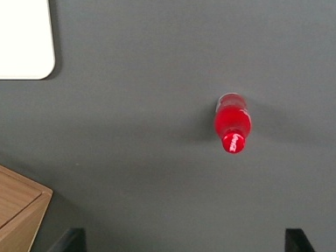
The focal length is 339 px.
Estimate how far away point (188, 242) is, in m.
0.66
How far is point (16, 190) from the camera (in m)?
0.60
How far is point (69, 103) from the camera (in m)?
0.60
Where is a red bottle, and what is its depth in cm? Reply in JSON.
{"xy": [232, 124], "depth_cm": 43.6}
